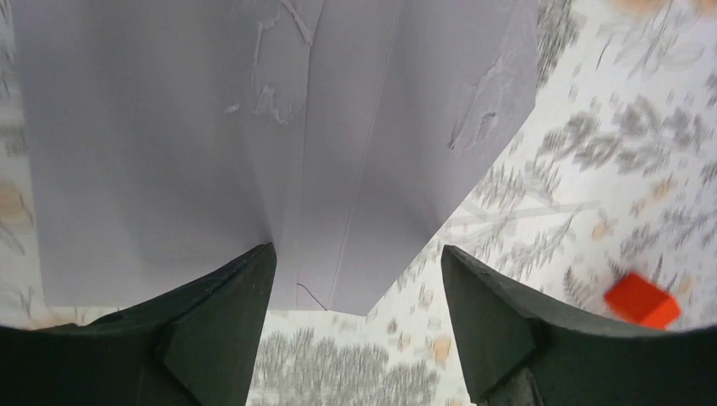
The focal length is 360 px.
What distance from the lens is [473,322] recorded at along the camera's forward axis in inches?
4.22

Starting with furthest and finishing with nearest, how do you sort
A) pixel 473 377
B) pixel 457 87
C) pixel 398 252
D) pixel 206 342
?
pixel 398 252 → pixel 457 87 → pixel 473 377 → pixel 206 342

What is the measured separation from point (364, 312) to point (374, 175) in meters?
0.072

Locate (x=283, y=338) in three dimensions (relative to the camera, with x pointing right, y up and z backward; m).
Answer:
(-0.036, -0.062, -0.170)

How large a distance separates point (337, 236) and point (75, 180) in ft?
0.308

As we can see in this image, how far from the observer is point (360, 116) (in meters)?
0.132

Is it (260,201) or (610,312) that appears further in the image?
(610,312)

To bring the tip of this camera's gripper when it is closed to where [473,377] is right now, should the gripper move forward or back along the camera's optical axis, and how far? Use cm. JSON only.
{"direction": "back", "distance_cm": 4.3}

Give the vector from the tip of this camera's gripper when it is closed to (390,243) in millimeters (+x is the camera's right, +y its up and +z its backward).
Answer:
(15, 3, -13)

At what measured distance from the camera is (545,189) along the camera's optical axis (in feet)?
0.574

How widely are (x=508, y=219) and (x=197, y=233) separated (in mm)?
139

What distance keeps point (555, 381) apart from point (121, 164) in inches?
5.32

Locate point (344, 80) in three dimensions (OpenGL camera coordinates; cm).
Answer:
(-0.5, 4.3, -12.5)

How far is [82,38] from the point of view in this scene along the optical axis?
4.10 inches

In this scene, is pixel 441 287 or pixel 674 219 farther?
pixel 674 219

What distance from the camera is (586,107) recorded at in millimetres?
162

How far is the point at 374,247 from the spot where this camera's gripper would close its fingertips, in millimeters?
14

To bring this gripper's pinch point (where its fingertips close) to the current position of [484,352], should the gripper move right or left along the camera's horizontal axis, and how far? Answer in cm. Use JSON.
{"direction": "right", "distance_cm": 3.6}

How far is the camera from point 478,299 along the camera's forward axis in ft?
0.336

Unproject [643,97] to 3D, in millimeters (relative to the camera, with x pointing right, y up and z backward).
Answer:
(132, 51, -168)

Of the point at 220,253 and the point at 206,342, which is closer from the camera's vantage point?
the point at 206,342

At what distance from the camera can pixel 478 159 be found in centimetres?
15.6

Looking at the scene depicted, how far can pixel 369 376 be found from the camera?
0.197 metres

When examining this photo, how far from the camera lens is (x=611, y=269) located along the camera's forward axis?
0.215 metres

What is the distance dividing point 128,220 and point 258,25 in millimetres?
81

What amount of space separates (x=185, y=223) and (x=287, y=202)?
0.124 feet

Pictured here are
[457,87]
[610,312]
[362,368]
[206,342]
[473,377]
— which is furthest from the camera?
[610,312]
